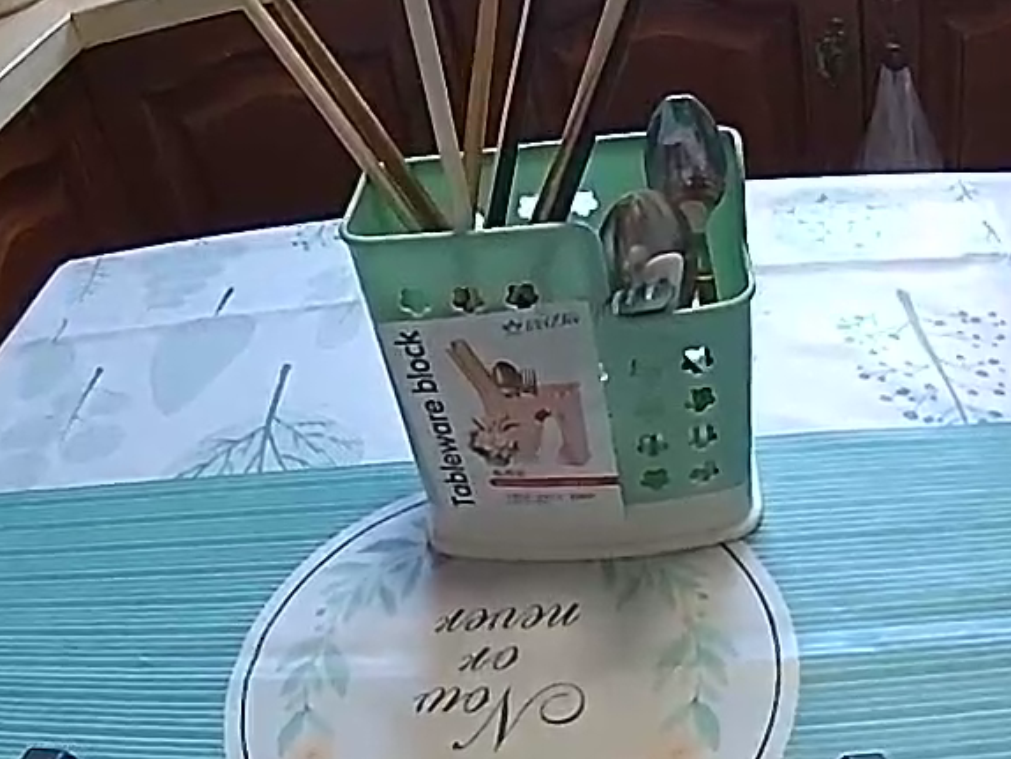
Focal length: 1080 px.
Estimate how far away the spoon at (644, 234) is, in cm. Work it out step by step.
Physical size ≈ 4.3 cm
Endpoints: (639, 190), (653, 314)
Apparent size = √((653 - 639)² + (314 - 190)²) = 125 px
Depth = focal length · physical size / apparent size = 1080 · 4.3 / 125 = 37.2 cm
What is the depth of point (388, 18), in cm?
94.1
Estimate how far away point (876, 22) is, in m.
0.886
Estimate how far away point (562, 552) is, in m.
0.424
